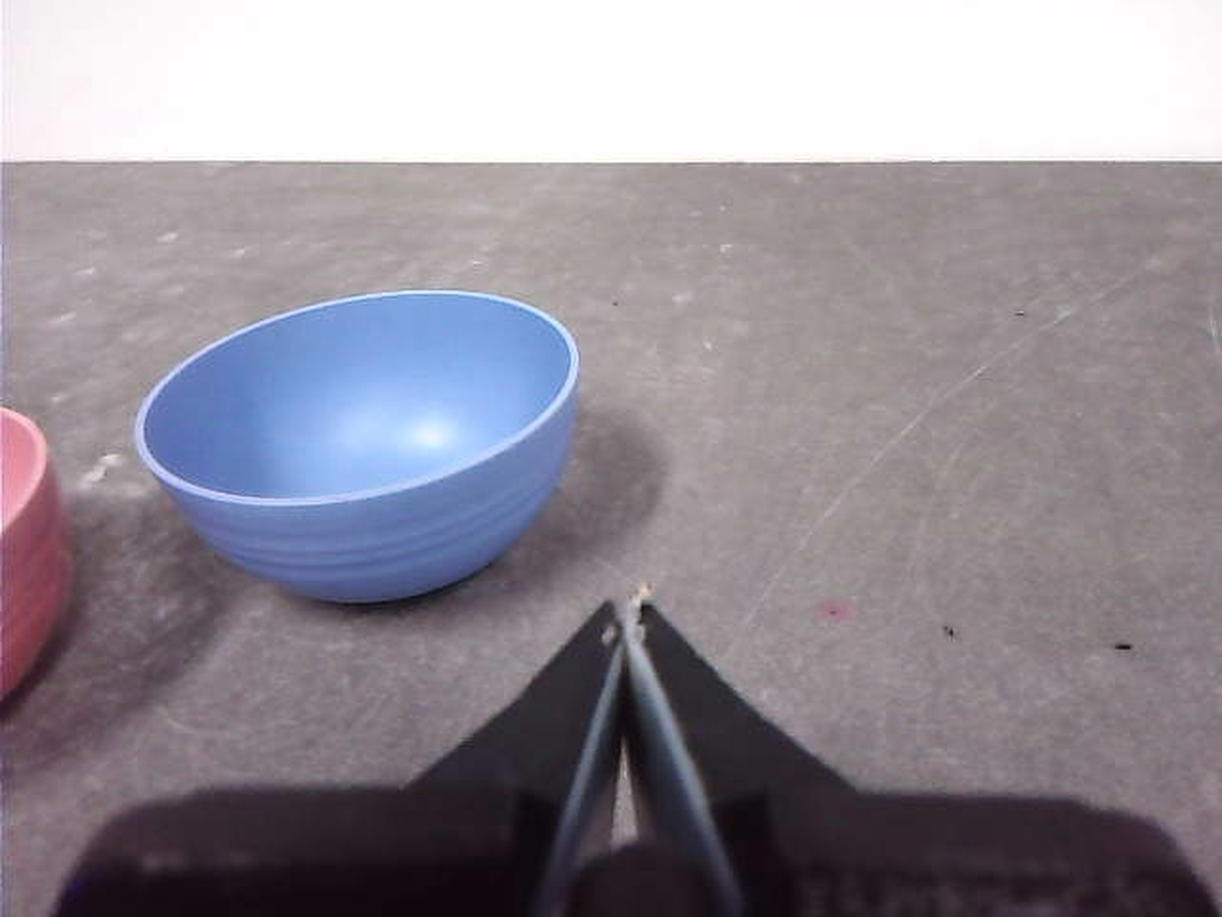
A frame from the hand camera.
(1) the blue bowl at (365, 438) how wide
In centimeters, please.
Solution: ~12.6 centimeters.
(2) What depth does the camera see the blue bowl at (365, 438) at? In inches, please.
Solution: ~14.4 inches.
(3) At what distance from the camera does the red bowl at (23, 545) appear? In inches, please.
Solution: ~9.7 inches.
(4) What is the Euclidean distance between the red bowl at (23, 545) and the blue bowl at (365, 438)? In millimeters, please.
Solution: ~138 millimeters.
